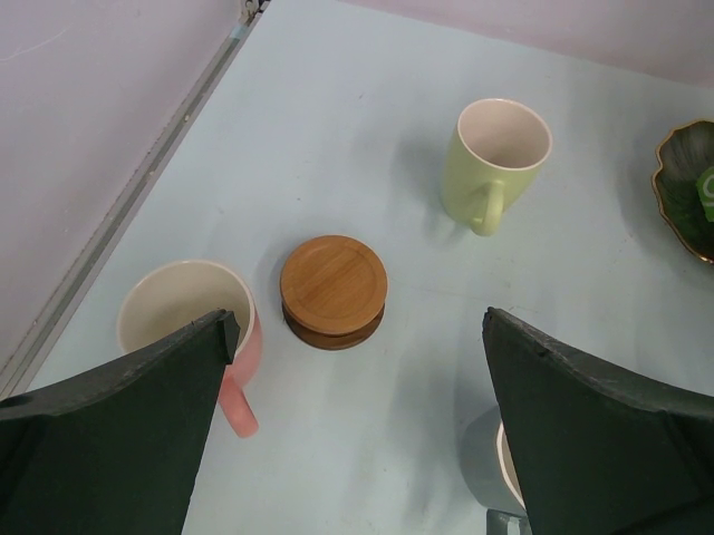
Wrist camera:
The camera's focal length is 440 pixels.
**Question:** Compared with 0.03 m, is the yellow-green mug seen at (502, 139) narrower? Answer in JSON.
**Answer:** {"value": false}

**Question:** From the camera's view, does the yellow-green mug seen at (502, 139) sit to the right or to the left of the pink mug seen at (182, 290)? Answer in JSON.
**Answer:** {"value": "right"}

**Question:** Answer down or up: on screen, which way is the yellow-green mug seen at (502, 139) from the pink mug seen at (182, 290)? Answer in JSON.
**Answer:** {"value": "up"}

